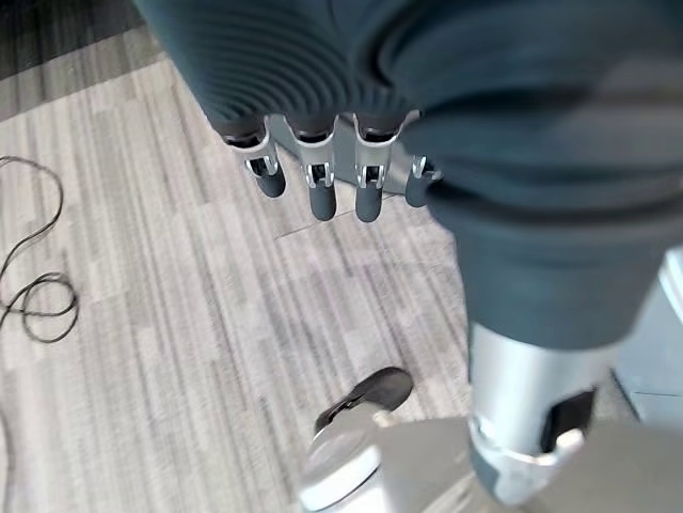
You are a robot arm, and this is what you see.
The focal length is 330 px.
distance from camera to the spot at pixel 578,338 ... 7.4 cm.
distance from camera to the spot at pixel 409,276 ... 63.3 cm.
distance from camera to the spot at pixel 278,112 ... 8.4 cm.
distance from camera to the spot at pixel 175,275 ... 64.7 cm.
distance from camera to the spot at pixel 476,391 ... 10.2 cm.
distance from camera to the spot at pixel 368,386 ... 53.7 cm.
